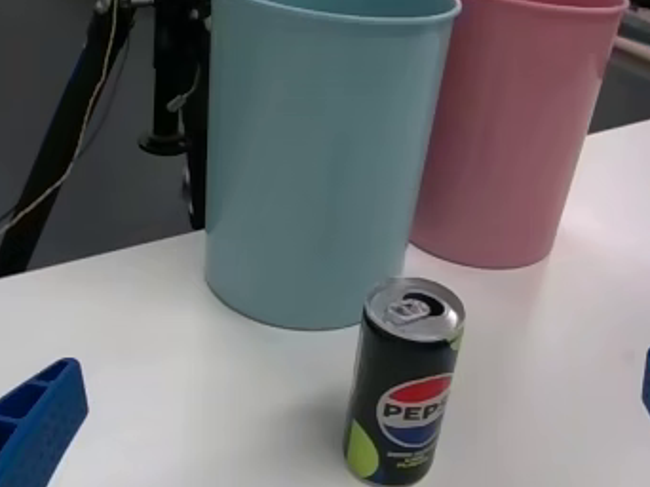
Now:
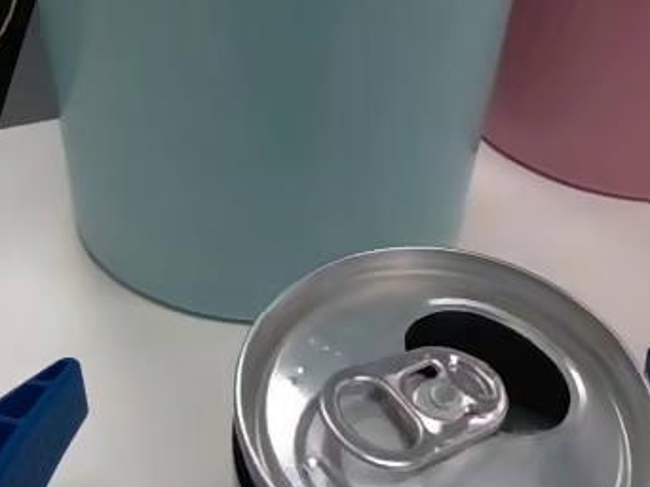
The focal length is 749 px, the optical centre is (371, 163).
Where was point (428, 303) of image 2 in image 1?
[407, 290]
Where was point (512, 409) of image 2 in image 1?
[431, 313]
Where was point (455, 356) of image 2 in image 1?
[416, 301]
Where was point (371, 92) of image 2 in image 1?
[369, 224]
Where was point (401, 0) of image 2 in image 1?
[381, 189]
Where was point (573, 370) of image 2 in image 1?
[445, 303]
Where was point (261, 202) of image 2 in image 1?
[321, 271]
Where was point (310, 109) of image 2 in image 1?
[345, 232]
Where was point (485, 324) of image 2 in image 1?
[422, 294]
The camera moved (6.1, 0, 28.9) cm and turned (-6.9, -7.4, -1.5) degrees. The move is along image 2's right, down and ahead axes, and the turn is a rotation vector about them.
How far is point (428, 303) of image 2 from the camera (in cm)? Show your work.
Same point in image 1: (407, 290)
Lens distortion: small
With the camera's turn undone = (407, 290) rotated by (6.9, 7.4, 1.5) degrees = (502, 202)
Disparity in y = 202 - 303 = -101 px
Pixels from centre = 202 - 163 = 39 px
Depth = (focal length * move down - pixels from centre * move ahead) / disparity = (749 * 0 - 39 * 28.9) / (-101) = (0 - 1127.1) / (-101) = -1127.1 / (-101) = 11.2 cm
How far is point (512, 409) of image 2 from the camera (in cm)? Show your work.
Same point in image 1: (431, 313)
Lens distortion: small
With the camera's turn undone = (431, 313) rotated by (6.9, 7.4, 1.5) degrees = (525, 226)
Disparity in y = 226 - 409 = -183 px
Pixels from centre = 226 - 163 = 63 px
Depth = (focal length * move down - pixels from centre * move ahead) / disparity = (749 * 0 - 63 * 28.9) / (-183) = (0 - 1820.7) / (-183) = -1820.7 / (-183) = 9.9 cm
